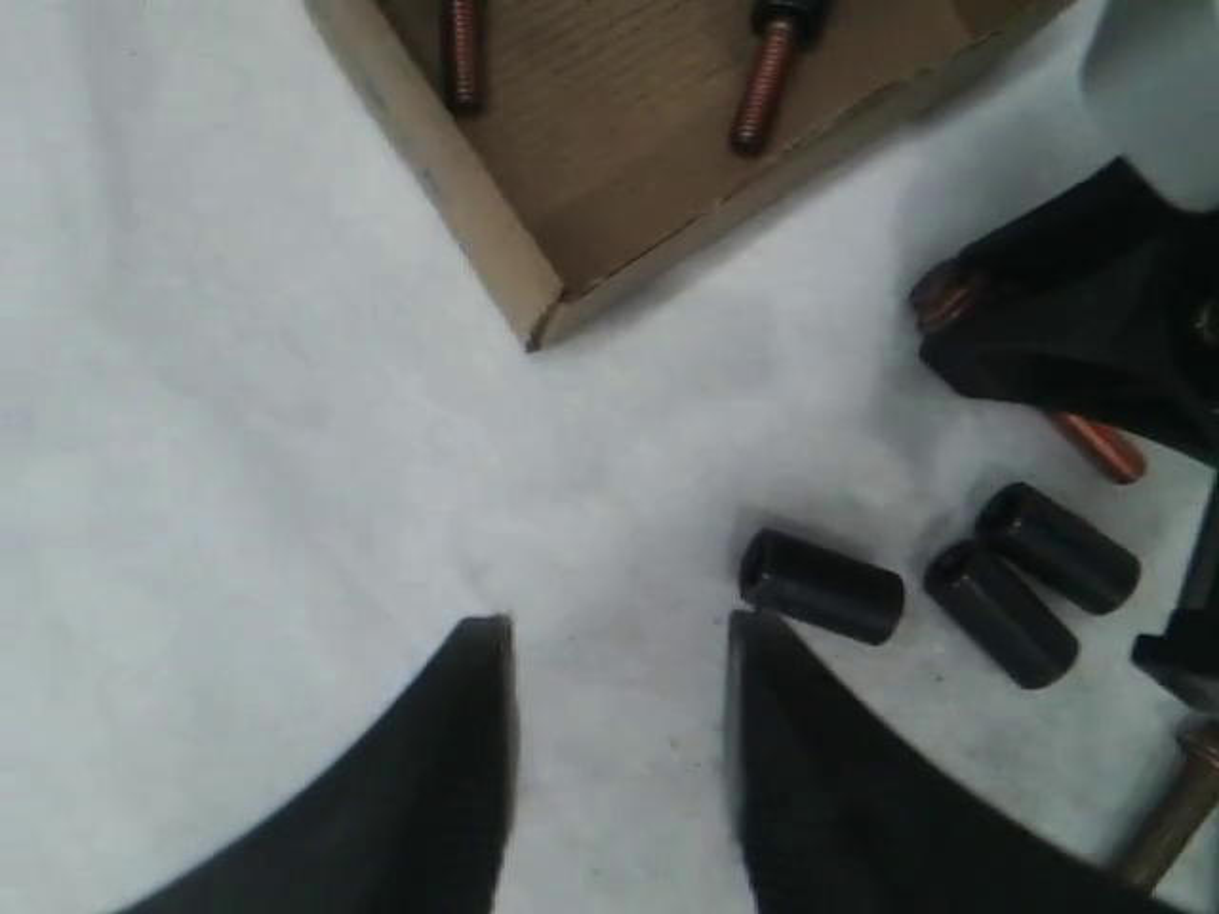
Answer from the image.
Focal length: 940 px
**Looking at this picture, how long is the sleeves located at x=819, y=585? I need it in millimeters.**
Looks like 38 mm.

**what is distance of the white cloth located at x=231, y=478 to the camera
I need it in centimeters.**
I'd say 20.5 cm.

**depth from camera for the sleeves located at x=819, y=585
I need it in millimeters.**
Roughly 213 mm.

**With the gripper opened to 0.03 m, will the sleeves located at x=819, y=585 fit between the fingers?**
yes

